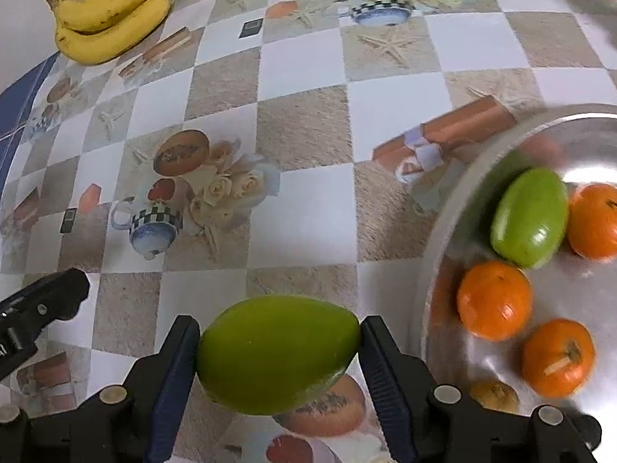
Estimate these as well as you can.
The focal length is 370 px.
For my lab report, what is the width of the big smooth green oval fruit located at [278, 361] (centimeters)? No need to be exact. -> I'd say 5cm.
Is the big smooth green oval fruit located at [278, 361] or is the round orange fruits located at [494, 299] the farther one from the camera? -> I'd go with the round orange fruits.
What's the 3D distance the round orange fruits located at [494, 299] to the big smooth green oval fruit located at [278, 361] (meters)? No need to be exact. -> Close to 0.10m.
